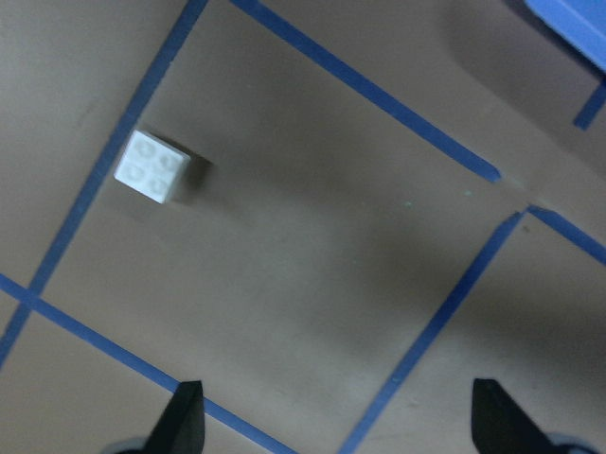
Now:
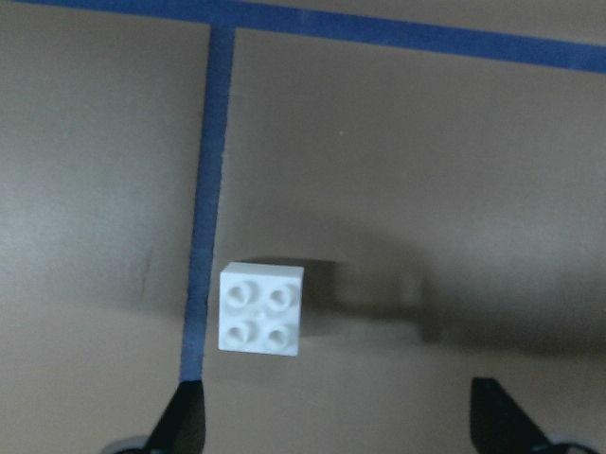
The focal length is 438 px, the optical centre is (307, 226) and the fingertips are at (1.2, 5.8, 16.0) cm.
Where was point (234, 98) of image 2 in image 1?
[193, 32]
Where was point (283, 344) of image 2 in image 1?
[155, 192]
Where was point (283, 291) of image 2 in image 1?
[168, 159]
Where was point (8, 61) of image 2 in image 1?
out of view
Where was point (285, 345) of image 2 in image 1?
[156, 193]
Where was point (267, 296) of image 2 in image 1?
[158, 158]
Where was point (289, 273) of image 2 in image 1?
[178, 153]
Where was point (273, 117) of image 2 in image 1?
[212, 56]
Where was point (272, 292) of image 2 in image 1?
[162, 157]
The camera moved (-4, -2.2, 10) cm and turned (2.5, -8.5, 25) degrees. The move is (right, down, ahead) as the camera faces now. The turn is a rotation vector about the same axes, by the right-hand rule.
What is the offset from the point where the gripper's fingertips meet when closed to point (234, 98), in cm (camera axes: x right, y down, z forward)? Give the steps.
Match in image 1: (193, 32)
Lens distortion: small
Corrected for the turn = (193, 32) rotated by (-2.5, 8.5, -25) degrees = (197, 110)
Parallax in x = 197 - 234 = -37 px
Pixels from centre = 197 - 307 = -110 px
Depth = (focal length × move right - pixels from centre × move ahead) / parallax = (438 × (-4) - (-110) × 10) / (-37) = (-1752 - (-1100)) / (-37) = -652 / (-37) = 17.6 cm
Right of the camera = (x - centre x) × depth / focal length = (234 - 307) × 17.6 / 438 = -2.9 cm
Down from the camera = (y - centre y) × depth / focal length = (98 - 226) × 17.6 / 438 = -5.1 cm
From the fingertips = (right, down, depth) - fingertips = (-2.9, -5.1, 17.6) - (1.2, 5.8, 16.0) = (-4.1, -10.9, 1.6) cm
Between the fingers? no
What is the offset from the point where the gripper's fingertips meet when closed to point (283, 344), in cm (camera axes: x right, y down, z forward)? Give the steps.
Match in image 1: (155, 192)
Lens distortion: small
Corrected for the turn = (155, 192) rotated by (-2.5, 8.5, -25) degrees = (227, 263)
Parallax in y = 263 - 344 = -81 px
Pixels from centre = 263 - 226 = 37 px
Depth = (focal length × move down - pixels from centre × move ahead) / parallax = (438 × (-2.2) - 37 × 10) / (-81) = (-963.6 - 370) / (-81) = -1333.6 / (-81) = 16.5 cm
Right of the camera = (x - centre x) × depth / focal length = (283 - 307) × 16.5 / 438 = -0.9 cm
Down from the camera = (y - centre y) × depth / focal length = (344 - 226) × 16.5 / 438 = 4.4 cm
From the fingertips = (right, down, depth) - fingertips = (-0.9, 4.4, 16.5) - (1.2, 5.8, 16.0) = (-2.1, -1.4, 0.5) cm
Between the fingers? maybe
